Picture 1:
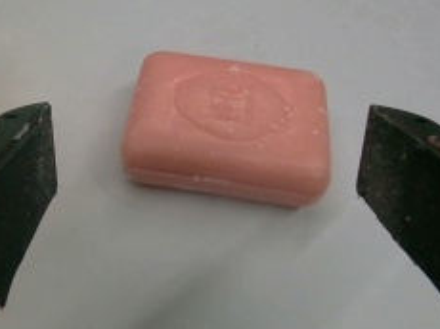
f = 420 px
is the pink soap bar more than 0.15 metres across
no
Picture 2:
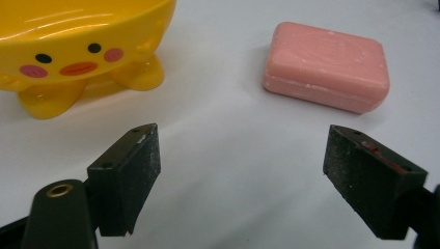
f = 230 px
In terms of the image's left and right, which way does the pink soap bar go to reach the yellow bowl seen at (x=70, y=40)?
left
